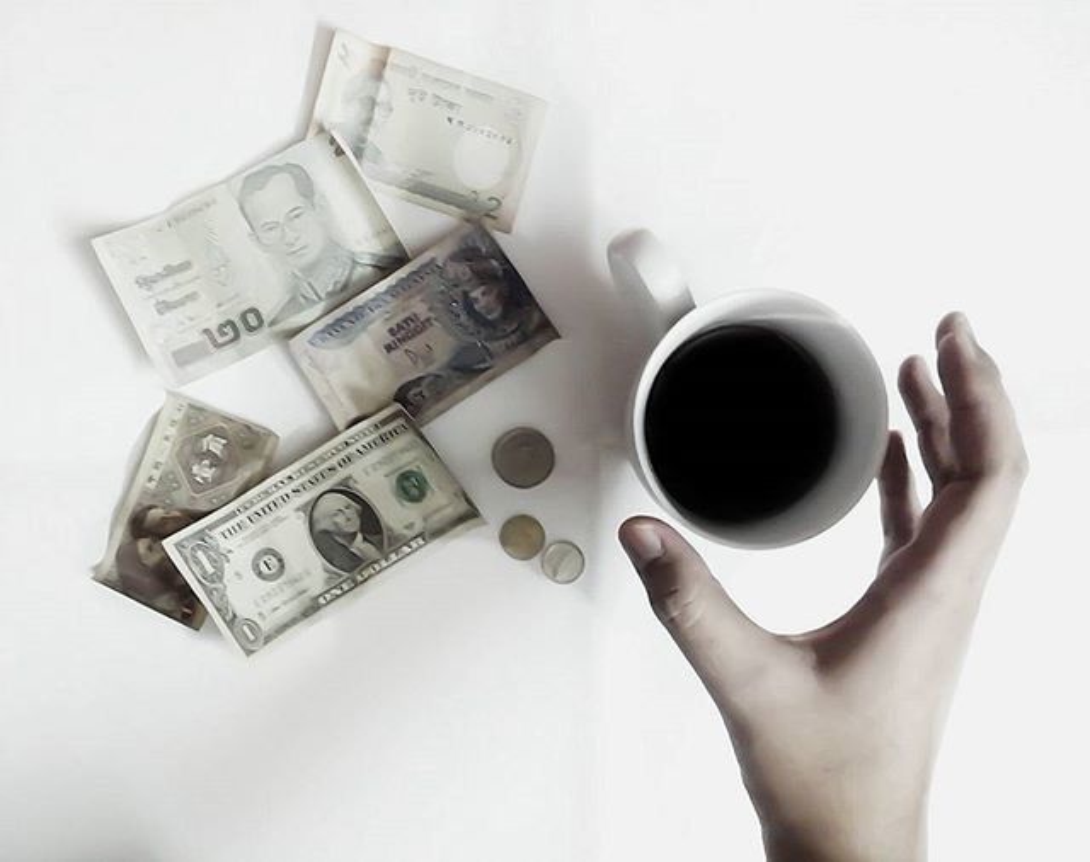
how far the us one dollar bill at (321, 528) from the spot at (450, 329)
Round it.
11 cm.
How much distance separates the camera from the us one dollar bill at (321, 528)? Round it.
79 cm.
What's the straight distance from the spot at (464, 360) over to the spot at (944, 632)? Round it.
24 cm.
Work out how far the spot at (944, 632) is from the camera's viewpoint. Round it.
71 cm.
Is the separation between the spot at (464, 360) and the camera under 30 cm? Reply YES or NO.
NO.
